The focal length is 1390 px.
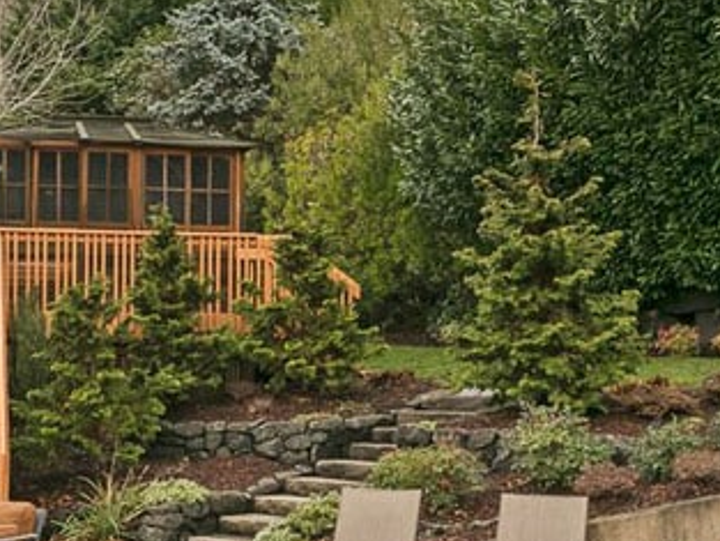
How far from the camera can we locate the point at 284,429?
13.1 metres

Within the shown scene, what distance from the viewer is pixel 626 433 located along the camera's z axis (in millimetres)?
11009

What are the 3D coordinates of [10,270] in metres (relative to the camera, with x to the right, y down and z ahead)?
(-3.79, 0.01, 14.78)

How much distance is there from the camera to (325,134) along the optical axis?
774 inches

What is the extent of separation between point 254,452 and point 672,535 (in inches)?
214

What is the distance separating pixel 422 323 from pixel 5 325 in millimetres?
6763

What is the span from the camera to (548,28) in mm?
15168

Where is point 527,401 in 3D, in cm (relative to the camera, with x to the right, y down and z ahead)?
(131, 104, 1146)

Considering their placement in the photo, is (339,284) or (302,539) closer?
(302,539)

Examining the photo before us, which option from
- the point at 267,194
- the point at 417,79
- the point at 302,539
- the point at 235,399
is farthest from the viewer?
the point at 267,194

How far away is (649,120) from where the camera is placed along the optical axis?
14628mm

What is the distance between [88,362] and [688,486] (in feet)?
19.9

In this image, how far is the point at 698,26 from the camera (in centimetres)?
1414

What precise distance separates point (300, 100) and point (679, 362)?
897cm

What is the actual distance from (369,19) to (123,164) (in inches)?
224

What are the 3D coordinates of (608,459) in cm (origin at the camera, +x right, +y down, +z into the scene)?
(167, 128, 994)

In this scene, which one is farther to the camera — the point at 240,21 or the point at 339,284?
the point at 240,21

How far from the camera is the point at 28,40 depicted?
1940 centimetres

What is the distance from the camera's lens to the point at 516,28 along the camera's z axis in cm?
1529

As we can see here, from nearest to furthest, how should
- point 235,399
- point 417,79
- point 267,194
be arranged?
point 235,399 < point 417,79 < point 267,194

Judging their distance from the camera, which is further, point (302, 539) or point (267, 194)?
point (267, 194)

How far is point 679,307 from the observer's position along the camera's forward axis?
49.7ft

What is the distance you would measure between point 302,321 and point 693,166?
4.19 metres
